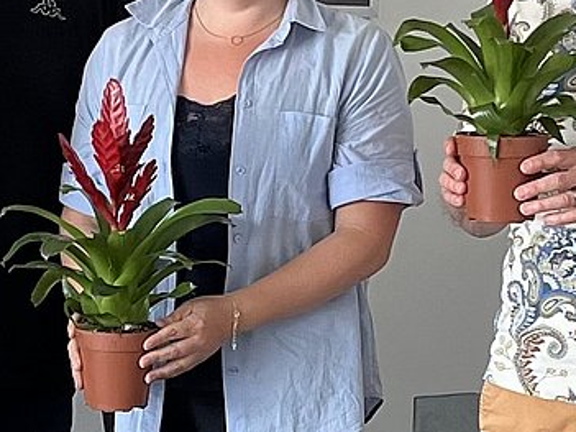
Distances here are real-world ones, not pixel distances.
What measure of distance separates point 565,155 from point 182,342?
1.98ft

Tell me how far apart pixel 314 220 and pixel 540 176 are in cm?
43

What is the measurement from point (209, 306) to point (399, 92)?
50 centimetres

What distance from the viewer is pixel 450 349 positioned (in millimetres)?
4373

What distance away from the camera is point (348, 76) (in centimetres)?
278

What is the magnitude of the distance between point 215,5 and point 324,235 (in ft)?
1.31

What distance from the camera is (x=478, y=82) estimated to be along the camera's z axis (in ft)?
8.25

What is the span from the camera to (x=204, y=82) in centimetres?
278

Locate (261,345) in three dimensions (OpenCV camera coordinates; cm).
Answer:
(-4, 20, 275)

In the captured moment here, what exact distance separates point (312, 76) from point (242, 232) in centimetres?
27

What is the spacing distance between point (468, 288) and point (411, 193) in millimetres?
1631

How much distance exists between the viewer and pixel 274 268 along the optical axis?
2.76 meters

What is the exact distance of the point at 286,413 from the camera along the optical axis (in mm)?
2716

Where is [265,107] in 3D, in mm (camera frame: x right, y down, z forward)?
(-35, -166, 2734)

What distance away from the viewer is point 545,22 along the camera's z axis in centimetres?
255

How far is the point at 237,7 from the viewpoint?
279 cm

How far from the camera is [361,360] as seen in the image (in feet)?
9.28

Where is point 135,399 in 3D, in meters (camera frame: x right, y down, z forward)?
(-0.21, 0.25, 2.49)
